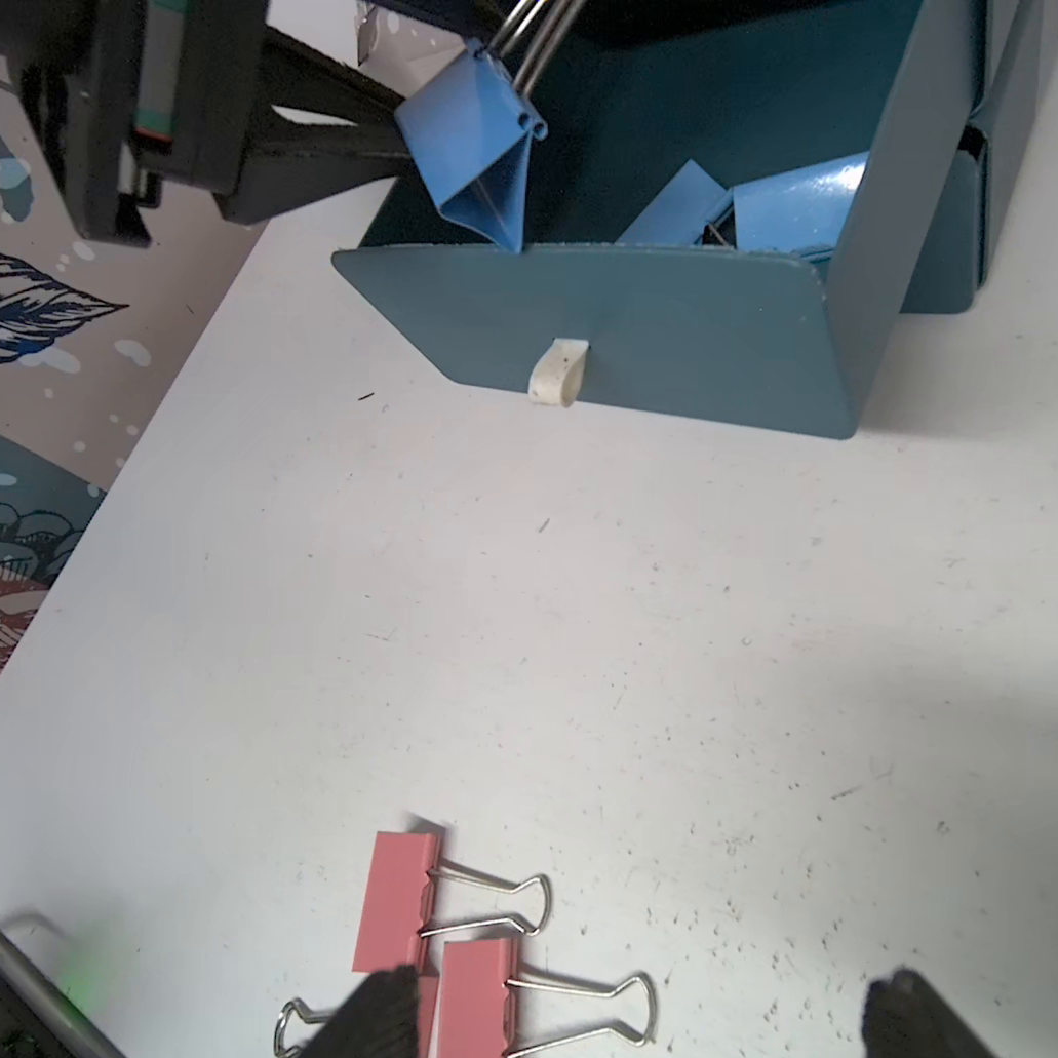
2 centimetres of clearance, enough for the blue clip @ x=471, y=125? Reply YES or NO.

NO

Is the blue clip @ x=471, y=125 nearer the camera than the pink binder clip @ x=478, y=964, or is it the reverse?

the blue clip

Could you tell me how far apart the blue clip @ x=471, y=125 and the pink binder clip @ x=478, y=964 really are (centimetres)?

25.7 centimetres

